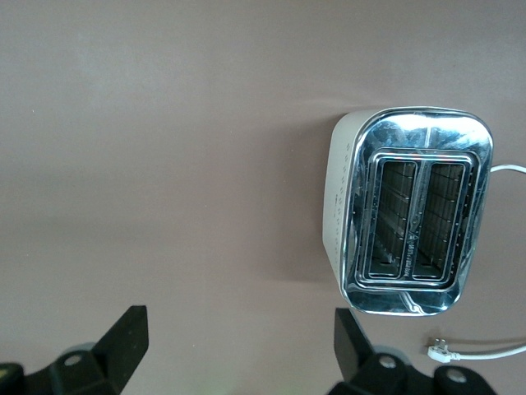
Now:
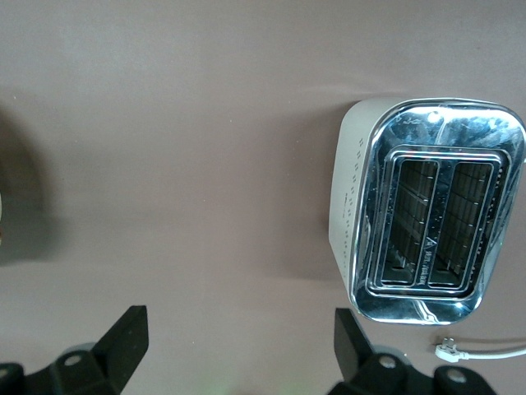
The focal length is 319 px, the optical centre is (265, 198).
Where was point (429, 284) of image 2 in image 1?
[413, 276]
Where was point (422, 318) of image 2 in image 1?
[407, 308]
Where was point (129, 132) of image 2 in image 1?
[137, 142]
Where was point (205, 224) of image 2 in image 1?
[206, 228]
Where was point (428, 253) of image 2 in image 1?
[411, 247]
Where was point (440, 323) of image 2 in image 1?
[425, 315]
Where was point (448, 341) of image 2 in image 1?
[440, 342]
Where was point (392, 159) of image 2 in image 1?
[375, 160]
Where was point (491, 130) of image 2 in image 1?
[461, 134]
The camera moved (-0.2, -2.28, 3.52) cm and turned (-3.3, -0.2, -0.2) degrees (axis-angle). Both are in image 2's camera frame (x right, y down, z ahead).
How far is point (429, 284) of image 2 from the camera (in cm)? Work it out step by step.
Match in image 1: (413, 276)
Lens distortion: small
Without the rotation = (413, 276) rotated by (3.3, 0.2, 0.2) degrees = (412, 257)
Shift in y = 257 - 284 = -27 px
Pixels from centre = 257 - 198 = 59 px
Depth = (focal length * move down - pixels from centre * move ahead) / shift = (319 * (-2.28) - 59 * 3.52) / (-27) = (-727.32 - 207.68) / (-27) = -935 / (-27) = 34.6 cm
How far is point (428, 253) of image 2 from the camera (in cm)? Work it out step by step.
Match in image 1: (411, 247)
Lens distortion: small
Without the rotation = (411, 247) rotated by (3.3, 0.2, 0.2) degrees = (411, 229)
Shift in y = 229 - 253 = -24 px
Pixels from centre = 229 - 198 = 31 px
Depth = (focal length * move down - pixels from centre * move ahead) / shift = (319 * (-2.28) - 31 * 3.52) / (-24) = (-727.32 - 109.12) / (-24) = -836.44 / (-24) = 34.9 cm
